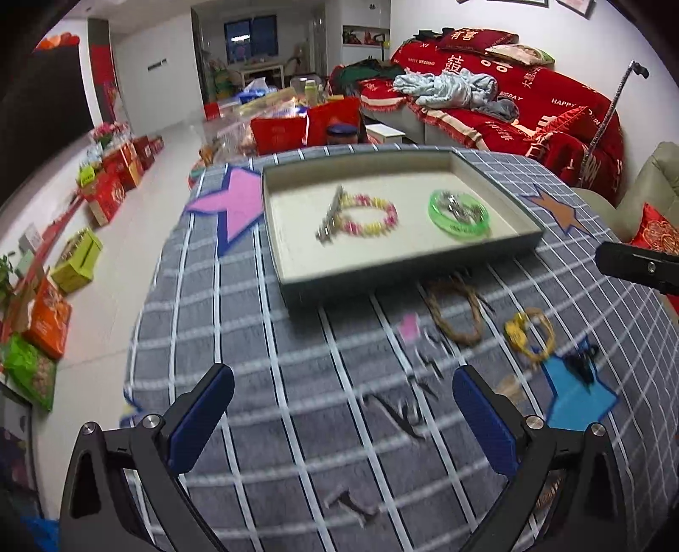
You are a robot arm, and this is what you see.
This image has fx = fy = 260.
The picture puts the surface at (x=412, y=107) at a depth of 52 in.
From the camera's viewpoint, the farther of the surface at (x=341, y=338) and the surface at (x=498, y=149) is the surface at (x=498, y=149).
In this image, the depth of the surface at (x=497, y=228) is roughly 11 in.
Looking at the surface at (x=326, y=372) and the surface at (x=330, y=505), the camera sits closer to the surface at (x=330, y=505).
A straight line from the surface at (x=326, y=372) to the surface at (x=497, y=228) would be 10 in long.
